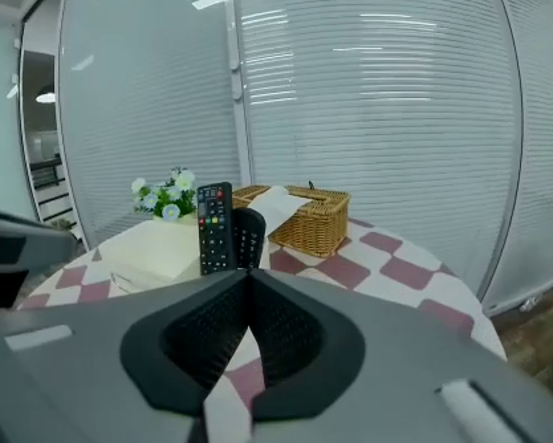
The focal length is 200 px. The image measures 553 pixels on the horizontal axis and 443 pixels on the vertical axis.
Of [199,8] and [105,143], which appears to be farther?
[105,143]

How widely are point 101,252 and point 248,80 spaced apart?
595 mm

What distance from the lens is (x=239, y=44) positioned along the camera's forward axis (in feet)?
1.512

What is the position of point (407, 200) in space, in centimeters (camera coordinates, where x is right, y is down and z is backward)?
(44.4, -5.2, -62.7)

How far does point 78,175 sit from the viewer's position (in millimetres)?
764

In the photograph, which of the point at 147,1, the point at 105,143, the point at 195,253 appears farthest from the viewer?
the point at 105,143

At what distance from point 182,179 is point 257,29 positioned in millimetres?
531

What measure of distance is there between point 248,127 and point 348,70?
0.359 metres

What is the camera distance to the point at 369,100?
508mm

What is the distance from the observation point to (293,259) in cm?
40.6

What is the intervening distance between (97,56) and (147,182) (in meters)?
0.669

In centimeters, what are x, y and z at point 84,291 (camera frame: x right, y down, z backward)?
(-35.6, 15.7, -28.7)

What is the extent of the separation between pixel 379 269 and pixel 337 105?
464 mm

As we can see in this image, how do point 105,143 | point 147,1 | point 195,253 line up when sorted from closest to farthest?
point 195,253, point 147,1, point 105,143

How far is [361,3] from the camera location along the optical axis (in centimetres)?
37.0

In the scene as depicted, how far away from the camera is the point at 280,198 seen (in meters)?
0.420

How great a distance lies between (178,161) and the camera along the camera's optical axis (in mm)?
665

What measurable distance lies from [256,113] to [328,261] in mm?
474

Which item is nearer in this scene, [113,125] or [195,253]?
[195,253]

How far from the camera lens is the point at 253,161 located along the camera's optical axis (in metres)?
0.629

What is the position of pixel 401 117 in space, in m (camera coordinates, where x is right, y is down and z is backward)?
(0.396, -0.298, -0.517)

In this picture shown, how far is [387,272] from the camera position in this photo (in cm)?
34.1
